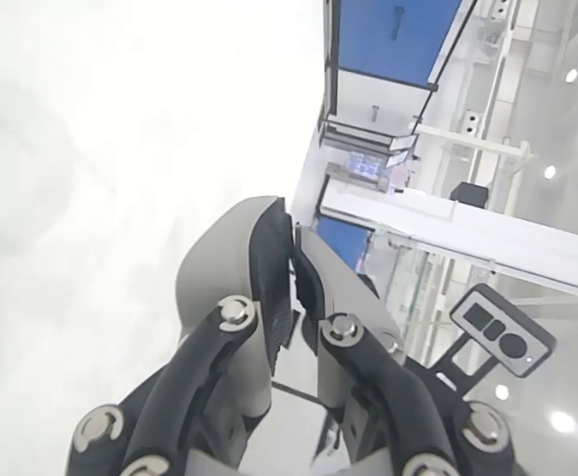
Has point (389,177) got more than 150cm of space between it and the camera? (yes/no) yes
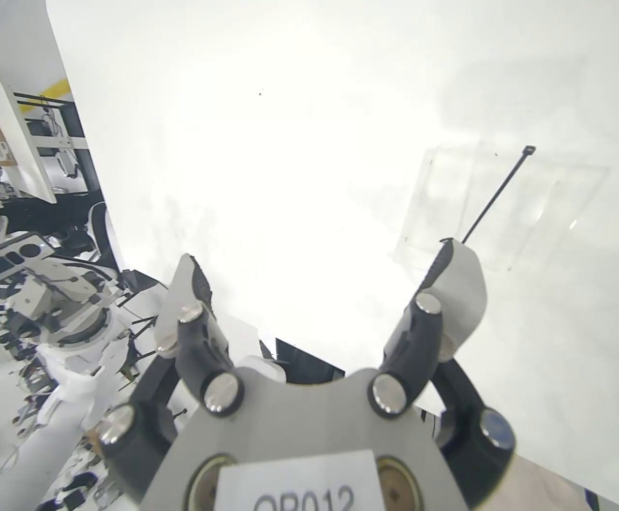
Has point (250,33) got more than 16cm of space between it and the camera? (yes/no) yes
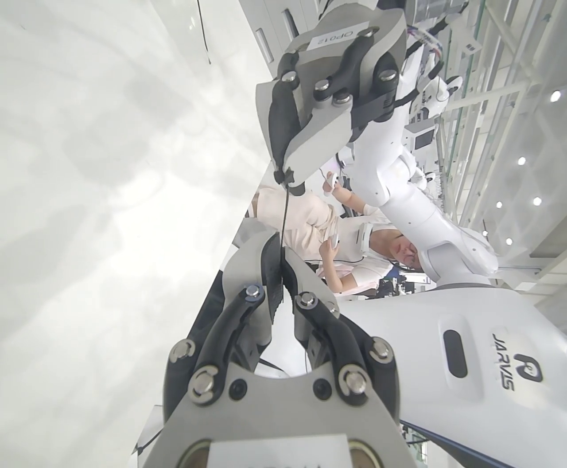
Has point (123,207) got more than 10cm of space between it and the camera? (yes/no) yes
